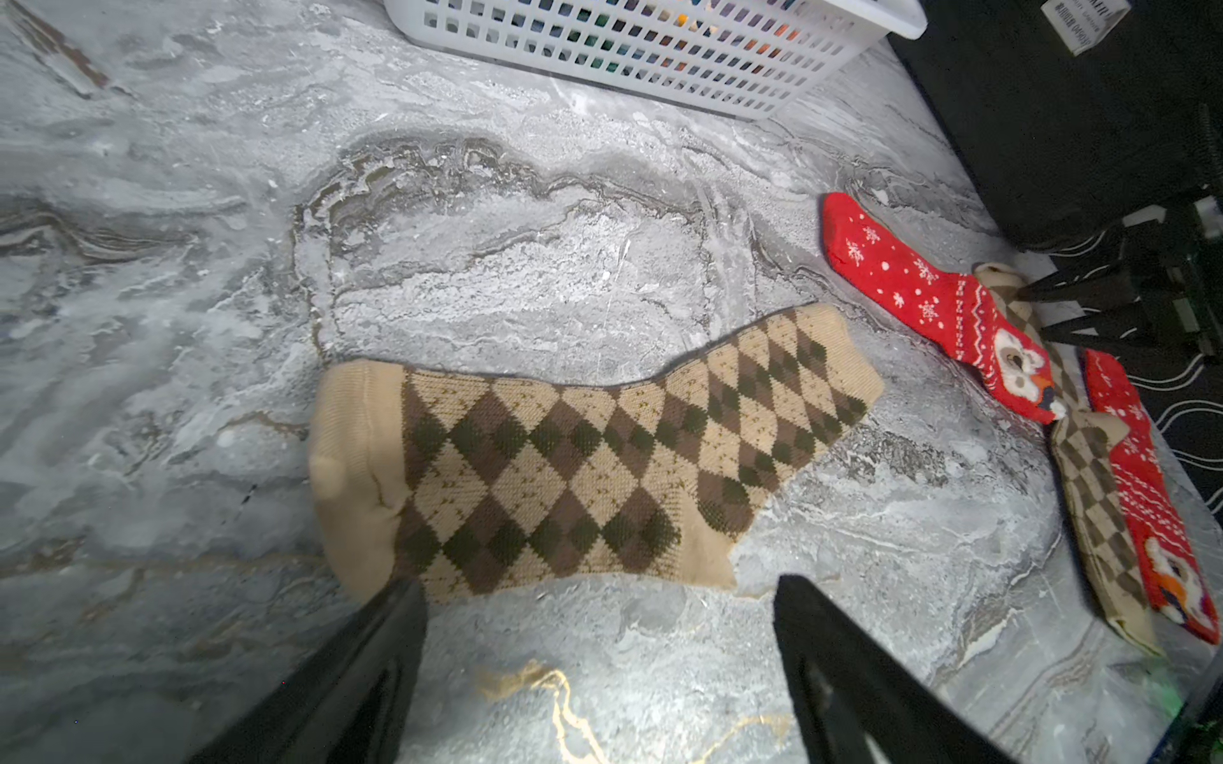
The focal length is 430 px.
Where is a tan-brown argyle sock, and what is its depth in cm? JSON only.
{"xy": [486, 484], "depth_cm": 16.6}
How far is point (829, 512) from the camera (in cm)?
23.1
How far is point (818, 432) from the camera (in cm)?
24.4
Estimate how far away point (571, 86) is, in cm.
27.3
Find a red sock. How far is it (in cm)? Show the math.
Location: (944, 306)
Edge pixels: (823, 209), (1053, 391)
Size in pixels = √((1053 - 823)² + (391 - 209)²) = 293 px
True size ≈ 24.5 cm
Distance = focal length · true size / size in pixels = 430 · 24.5 / 293 = 36.0 cm
